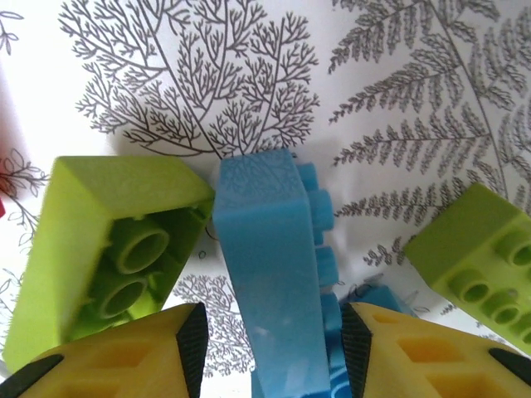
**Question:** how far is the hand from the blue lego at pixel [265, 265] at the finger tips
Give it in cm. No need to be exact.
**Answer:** 3cm

